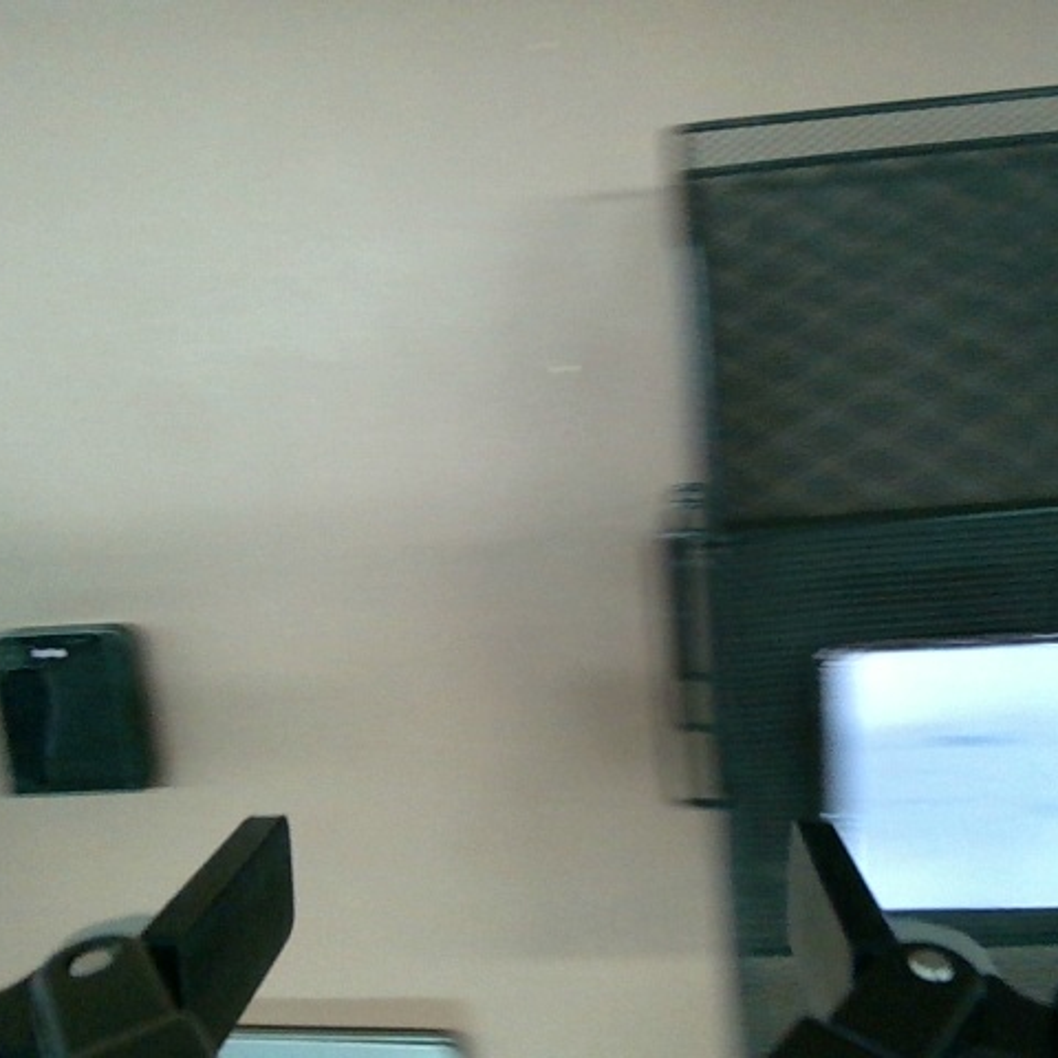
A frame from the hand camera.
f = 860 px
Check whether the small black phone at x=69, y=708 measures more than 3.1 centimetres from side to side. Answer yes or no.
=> yes
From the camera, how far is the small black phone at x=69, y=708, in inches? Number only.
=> 16.2
